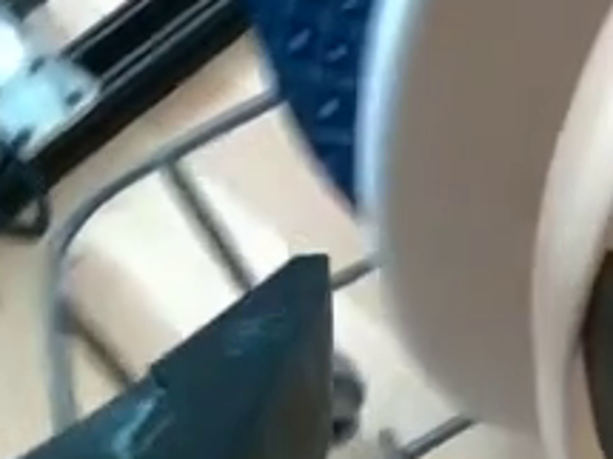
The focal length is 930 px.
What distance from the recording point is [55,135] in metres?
0.452

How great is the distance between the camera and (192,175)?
419 millimetres

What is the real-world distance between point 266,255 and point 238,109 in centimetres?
9.5

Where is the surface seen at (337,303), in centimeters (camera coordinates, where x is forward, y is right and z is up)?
(33.2, 1.2, -2.5)

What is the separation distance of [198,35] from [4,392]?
0.195 meters

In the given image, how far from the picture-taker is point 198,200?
1.322 ft

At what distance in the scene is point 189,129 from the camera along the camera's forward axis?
0.443 meters

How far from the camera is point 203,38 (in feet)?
1.547

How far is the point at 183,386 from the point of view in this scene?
0.243 feet

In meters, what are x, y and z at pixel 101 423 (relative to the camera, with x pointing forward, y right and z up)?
(0.070, -0.015, -0.014)

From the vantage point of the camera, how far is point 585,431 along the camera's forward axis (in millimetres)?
109

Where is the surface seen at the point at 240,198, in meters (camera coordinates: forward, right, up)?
(0.395, -0.027, 0.014)

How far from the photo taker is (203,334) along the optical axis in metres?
0.084

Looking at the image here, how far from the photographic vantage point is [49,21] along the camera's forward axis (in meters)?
0.571
